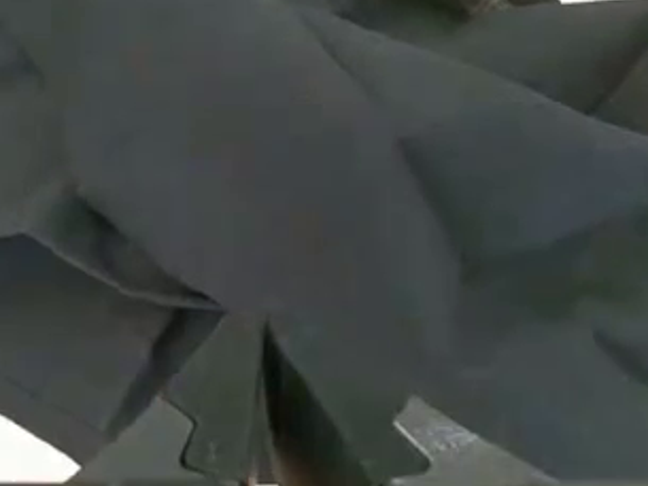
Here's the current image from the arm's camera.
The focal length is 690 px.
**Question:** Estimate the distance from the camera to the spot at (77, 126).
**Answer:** ~238 millimetres

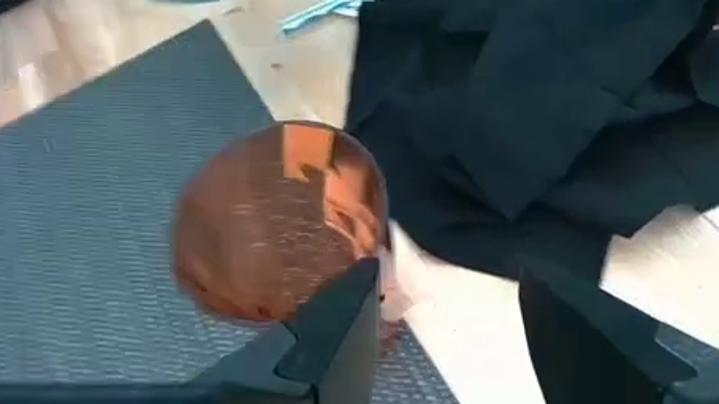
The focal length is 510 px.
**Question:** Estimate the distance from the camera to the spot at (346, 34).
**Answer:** ~470 millimetres

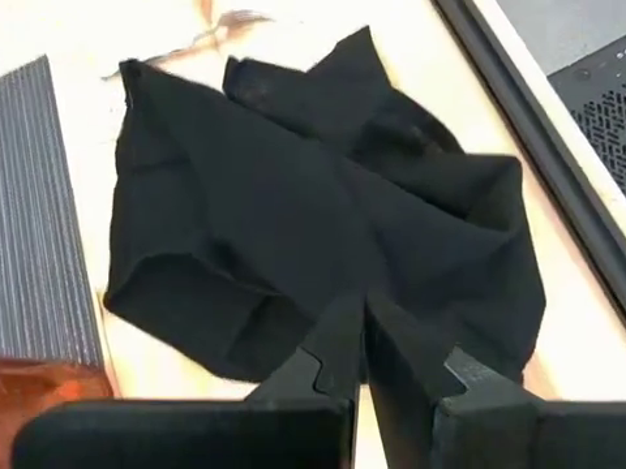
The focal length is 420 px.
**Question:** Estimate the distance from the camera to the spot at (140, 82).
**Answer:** ~367 millimetres

